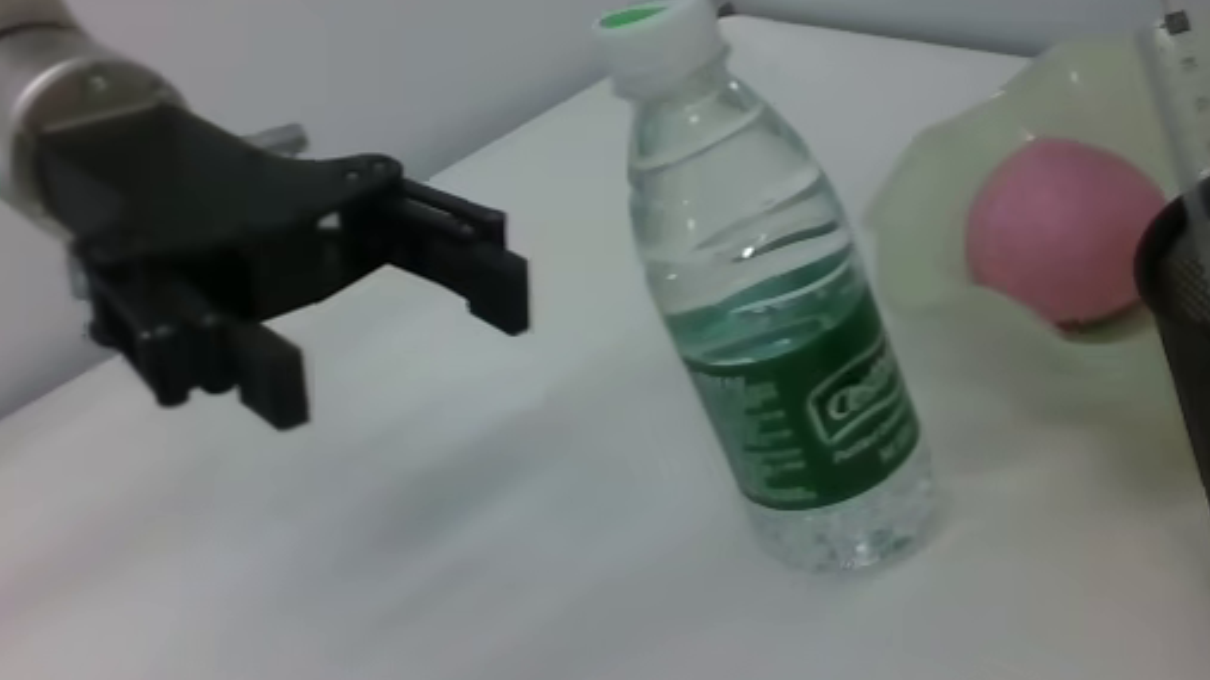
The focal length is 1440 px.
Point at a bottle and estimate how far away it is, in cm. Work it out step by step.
Pixel: (745, 242)
Endpoints: (664, 318), (854, 242)
Span in pixels = √((854 − 664)² + (318 − 242)²) = 205 px
Physical span ≈ 5.7 cm
Distance from the camera = focal length × physical span / span in pixels = 1440 × 5.7 / 205 = 40.0 cm
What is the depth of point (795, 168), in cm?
38.7
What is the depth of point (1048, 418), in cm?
46.2
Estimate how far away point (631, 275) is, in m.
0.673
